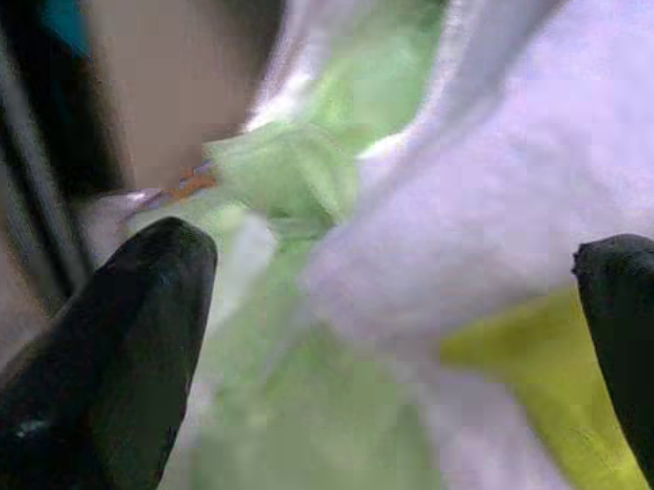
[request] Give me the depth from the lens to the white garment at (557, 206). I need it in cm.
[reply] 13.8 cm.
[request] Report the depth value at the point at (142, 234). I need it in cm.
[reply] 9.0 cm.
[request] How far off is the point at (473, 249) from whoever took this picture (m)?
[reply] 0.159 m.
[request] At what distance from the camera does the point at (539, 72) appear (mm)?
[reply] 129 mm.
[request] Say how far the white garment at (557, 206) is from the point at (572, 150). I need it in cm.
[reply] 1.5 cm.
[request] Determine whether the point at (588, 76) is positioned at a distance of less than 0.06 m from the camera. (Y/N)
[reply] N.
